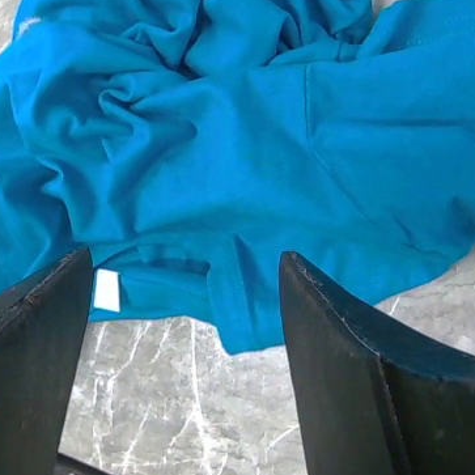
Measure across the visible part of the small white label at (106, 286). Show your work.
Physical size ≈ 2.5 cm
Endpoints: (106, 270), (106, 309)
Apparent size = 309 - 270 = 39 px
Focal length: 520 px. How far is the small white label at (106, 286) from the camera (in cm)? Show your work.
Depth = focal length · physical size / apparent size = 520 · 2.5 / 39 = 33.3 cm
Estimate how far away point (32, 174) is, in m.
0.327
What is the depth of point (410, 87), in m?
0.224
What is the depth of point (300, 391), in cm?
11.5
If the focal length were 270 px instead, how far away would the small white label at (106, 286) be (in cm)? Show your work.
Depth = focal length · physical size / apparent size = 270 · 2.5 / 39 = 17.3 cm
